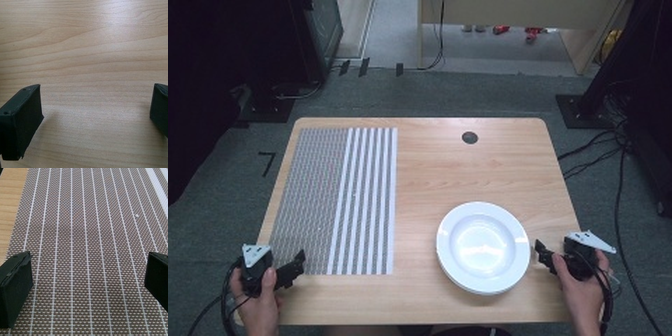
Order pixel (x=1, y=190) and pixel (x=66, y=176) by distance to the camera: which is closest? Pixel (x=1, y=190).
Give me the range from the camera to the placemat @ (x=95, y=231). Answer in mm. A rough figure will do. 144 mm.
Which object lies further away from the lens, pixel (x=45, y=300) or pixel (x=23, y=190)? Pixel (x=23, y=190).
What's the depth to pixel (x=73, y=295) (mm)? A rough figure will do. 110 mm.
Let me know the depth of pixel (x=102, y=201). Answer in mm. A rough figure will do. 166 mm.
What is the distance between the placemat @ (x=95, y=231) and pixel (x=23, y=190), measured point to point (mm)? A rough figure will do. 89 mm.
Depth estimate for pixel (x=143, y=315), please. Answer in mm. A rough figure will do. 111 mm.
